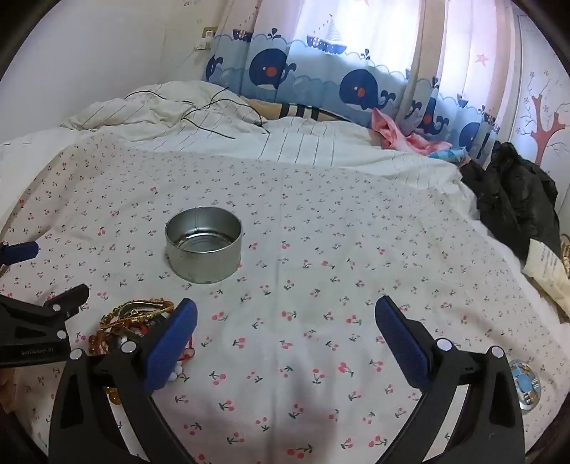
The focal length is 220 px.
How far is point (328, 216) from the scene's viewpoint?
395 millimetres

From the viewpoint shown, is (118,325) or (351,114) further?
(351,114)

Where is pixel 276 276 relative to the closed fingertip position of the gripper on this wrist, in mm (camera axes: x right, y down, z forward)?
(-13, 8, 135)

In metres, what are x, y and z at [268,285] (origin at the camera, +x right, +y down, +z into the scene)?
(-0.020, 0.053, 0.254)

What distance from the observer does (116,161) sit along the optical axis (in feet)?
1.491

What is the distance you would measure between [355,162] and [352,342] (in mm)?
603

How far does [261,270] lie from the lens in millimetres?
270

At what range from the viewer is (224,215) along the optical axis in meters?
0.295

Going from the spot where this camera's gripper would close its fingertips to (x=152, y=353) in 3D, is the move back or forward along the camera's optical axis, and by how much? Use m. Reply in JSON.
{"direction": "back", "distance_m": 0.068}

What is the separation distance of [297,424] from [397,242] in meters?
0.325

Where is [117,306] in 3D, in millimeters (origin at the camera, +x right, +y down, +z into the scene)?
(-191, 75, 186)

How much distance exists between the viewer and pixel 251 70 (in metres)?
0.842

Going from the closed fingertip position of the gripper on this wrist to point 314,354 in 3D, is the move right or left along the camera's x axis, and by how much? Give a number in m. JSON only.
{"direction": "right", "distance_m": 0.026}

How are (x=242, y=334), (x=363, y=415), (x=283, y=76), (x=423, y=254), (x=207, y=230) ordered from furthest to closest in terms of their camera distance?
(x=283, y=76) > (x=423, y=254) > (x=207, y=230) > (x=242, y=334) > (x=363, y=415)

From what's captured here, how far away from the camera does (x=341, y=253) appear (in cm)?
31.0

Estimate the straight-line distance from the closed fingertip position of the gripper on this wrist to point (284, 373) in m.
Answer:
0.088

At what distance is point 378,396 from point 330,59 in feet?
3.926

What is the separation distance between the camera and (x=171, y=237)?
0.843 feet

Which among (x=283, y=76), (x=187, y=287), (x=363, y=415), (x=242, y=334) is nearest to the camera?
(x=363, y=415)

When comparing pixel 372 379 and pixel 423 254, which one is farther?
pixel 423 254

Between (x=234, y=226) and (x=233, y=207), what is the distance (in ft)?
0.344

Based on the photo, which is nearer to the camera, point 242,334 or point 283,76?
point 242,334

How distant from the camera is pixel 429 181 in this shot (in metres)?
0.662

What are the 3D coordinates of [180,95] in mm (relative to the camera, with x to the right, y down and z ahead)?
(-451, -617, 710)

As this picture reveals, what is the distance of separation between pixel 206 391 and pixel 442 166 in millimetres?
1043

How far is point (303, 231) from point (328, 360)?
207mm

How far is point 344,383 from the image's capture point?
0.162 meters
